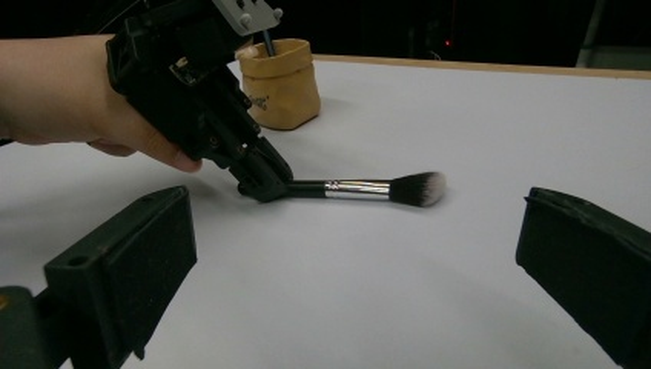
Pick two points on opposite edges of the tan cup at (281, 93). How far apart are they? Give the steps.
Physical span ≈ 7.2 cm
Edge pixels: (274, 57), (288, 130)
Span in pixels = √((288 - 274)² + (130 - 57)²) = 74 px
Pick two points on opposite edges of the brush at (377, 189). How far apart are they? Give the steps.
Physical span ≈ 10.9 cm
Edge pixels: (287, 189), (444, 189)
Span in pixels = 444 - 287 = 157 px
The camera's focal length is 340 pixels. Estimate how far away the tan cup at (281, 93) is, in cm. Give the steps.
Depth = focal length · physical span / span in pixels = 340 · 7.2 / 74 = 33.1 cm
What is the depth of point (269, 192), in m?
0.24
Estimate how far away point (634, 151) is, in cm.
23.2
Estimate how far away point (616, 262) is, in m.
0.06
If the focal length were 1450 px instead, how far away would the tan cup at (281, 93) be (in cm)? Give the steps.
Depth = focal length · physical span / span in pixels = 1450 · 7.2 / 74 = 141.1 cm
